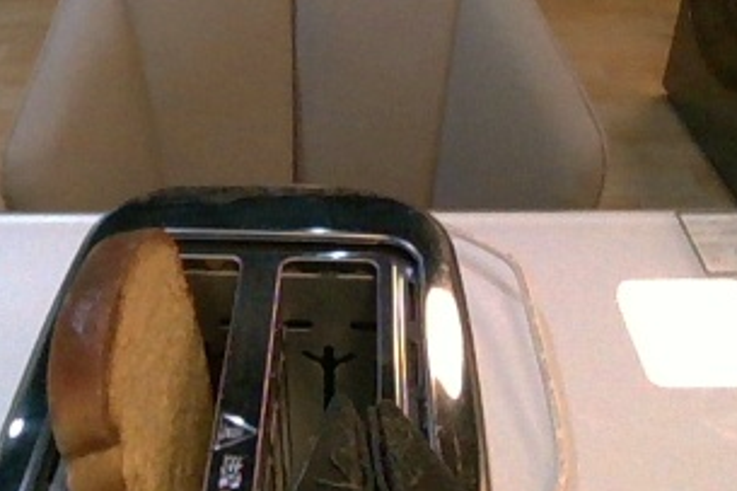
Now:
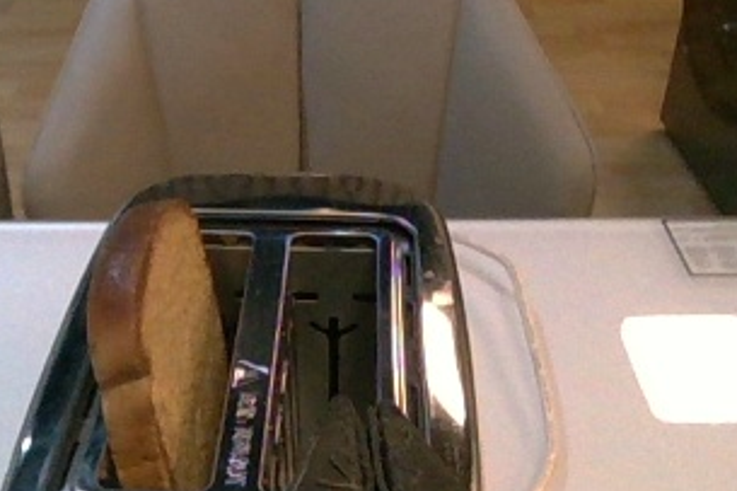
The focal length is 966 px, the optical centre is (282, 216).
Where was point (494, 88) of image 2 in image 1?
[498, 68]
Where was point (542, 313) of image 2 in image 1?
[550, 315]
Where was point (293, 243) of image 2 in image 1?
[285, 268]
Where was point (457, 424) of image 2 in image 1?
out of view
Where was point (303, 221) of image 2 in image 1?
[295, 243]
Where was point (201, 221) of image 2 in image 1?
[182, 244]
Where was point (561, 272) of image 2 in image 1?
[570, 269]
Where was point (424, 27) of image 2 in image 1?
[424, 3]
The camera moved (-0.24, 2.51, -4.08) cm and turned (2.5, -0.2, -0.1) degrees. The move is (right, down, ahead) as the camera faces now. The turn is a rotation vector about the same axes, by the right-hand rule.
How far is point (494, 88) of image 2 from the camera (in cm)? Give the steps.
Same point in image 1: (498, 68)
Lens distortion: small
Corrected for the turn = (498, 68) rotated by (-2.5, 0.2, 0.1) degrees = (501, 111)
Disparity in y = 111 - 88 = 23 px
Pixels from centre = 111 - 216 = -105 px
Depth = (focal length · move down - pixels from centre · move ahead) / disparity = (966 · 2.51 - (-105) · (-4.08)) / 23 = (2424.66 - 428.4) / 23 = 1996.26 / 23 = 86.8 cm
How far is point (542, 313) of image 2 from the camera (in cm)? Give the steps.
Same point in image 1: (550, 315)
Lens distortion: small
Corrected for the turn = (550, 315) rotated by (-2.5, 0.2, 0.1) degrees = (555, 358)
Disparity in y = 358 - 313 = 45 px
Pixels from centre = 358 - 216 = 142 px
Depth = (focal length · move down - pixels from centre · move ahead) / disparity = (966 · 2.51 - 142 · (-4.08)) / 45 = (2424.66 - (-579.36)) / 45 = 3004.02 / 45 = 66.8 cm
